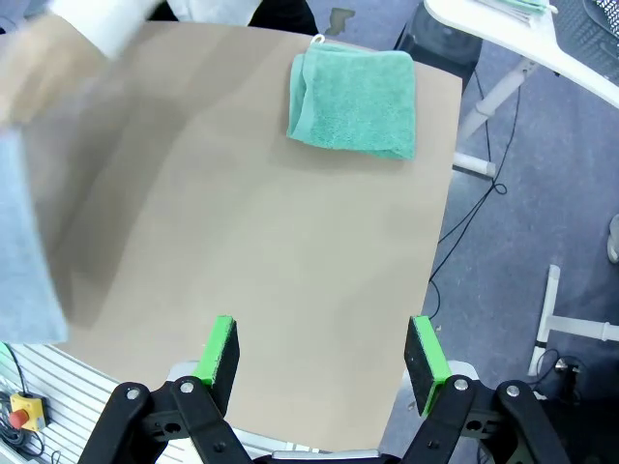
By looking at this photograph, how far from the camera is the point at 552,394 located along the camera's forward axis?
1.269 m

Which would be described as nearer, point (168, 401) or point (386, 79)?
point (168, 401)

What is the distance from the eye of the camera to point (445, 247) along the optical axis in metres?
1.362

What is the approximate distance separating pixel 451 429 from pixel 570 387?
1696mm

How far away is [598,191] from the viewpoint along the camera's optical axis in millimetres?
1375

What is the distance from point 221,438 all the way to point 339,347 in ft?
1.257

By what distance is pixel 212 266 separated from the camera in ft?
1.513

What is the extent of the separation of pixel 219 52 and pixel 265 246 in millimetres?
329

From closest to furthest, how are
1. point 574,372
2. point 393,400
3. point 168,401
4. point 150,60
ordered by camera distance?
point 168,401, point 393,400, point 150,60, point 574,372

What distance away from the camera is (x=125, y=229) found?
0.469m

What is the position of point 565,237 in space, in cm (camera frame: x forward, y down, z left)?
(135.5, -1.5, -121.1)

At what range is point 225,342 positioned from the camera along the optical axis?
0.125m

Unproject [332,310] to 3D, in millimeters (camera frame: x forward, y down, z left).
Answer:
(452, 92, -28)

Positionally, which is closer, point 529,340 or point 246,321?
point 246,321

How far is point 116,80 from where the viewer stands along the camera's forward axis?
498mm

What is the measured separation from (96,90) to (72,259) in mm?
298

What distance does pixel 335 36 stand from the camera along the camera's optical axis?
1466 mm

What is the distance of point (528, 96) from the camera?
1427 mm

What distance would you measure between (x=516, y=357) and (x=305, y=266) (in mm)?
1348

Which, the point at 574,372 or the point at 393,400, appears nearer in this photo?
the point at 393,400

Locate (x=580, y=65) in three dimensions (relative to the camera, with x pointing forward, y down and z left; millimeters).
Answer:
(499, -364, -560)

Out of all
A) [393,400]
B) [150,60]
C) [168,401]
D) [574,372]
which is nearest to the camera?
[168,401]

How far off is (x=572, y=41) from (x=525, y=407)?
2.520 feet
